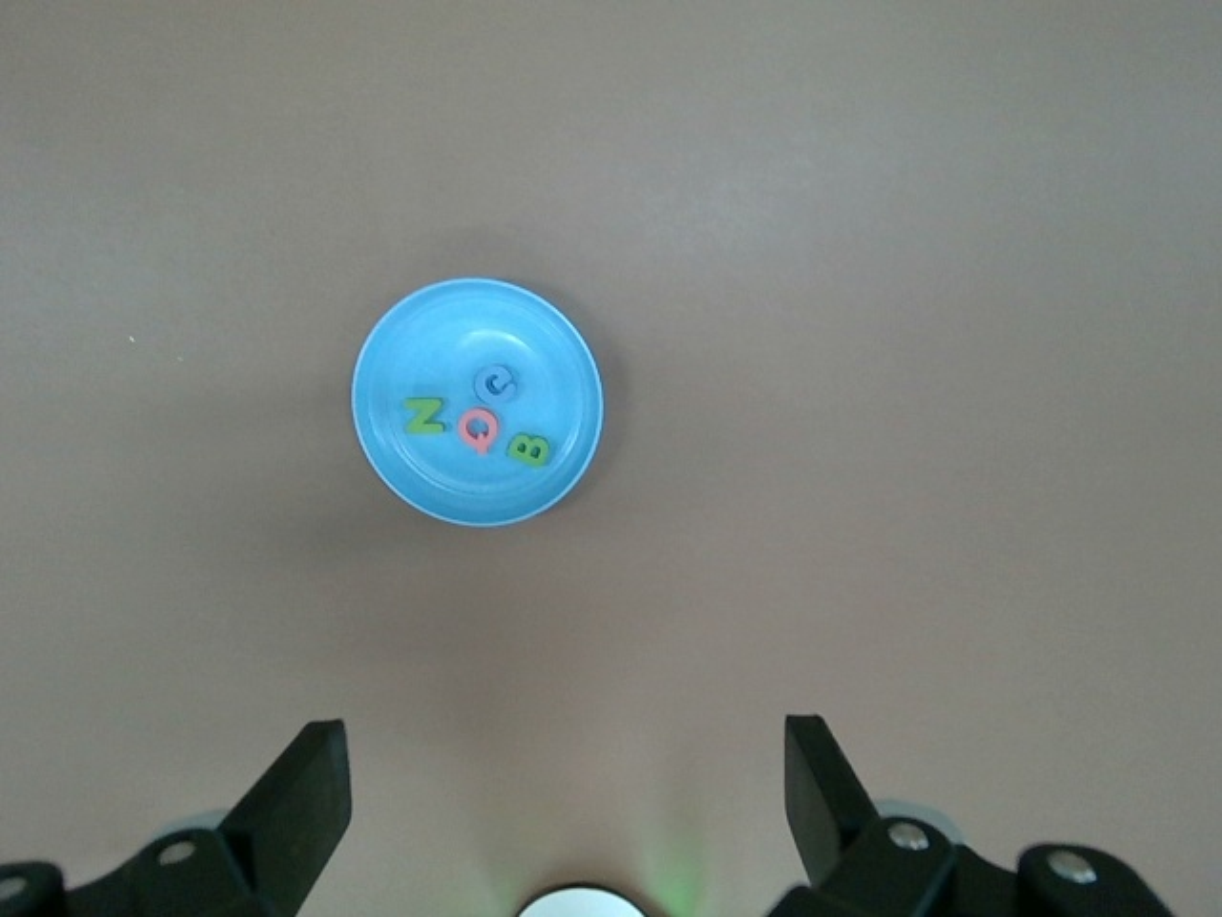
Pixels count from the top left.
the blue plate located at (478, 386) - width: 19.6 cm.
